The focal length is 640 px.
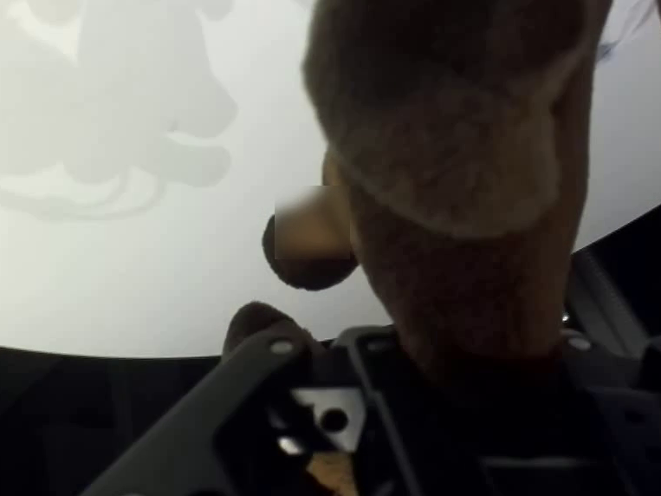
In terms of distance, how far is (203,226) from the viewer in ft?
1.76

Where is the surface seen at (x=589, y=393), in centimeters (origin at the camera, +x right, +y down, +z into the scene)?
(4.2, 2.3, 10.4)

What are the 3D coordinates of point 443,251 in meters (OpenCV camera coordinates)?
(0.018, 0.001, 0.100)

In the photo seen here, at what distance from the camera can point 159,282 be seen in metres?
0.59

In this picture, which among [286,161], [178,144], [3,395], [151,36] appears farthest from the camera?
[3,395]

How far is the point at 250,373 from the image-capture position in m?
0.11

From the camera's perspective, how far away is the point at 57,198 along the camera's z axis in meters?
0.46

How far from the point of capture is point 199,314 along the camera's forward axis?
653 mm

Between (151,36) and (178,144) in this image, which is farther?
(178,144)

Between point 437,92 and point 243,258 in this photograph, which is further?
point 243,258

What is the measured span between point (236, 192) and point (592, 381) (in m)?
0.42

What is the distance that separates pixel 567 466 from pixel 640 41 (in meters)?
0.51

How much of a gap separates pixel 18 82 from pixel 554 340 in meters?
0.36

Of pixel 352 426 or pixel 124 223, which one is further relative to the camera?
pixel 124 223

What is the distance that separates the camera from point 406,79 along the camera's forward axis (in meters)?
0.09

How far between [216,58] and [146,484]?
349 mm

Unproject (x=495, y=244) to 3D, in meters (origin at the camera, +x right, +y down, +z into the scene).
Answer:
(0.025, -0.001, 0.098)

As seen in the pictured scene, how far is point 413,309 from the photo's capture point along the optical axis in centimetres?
10.8

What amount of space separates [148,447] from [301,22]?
1.130ft

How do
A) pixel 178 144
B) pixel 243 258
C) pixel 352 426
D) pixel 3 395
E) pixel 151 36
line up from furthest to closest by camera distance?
pixel 3 395, pixel 243 258, pixel 178 144, pixel 151 36, pixel 352 426

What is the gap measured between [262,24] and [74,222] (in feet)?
0.71

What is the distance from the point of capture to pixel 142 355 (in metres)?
0.69

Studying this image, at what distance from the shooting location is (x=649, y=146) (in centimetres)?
65.8
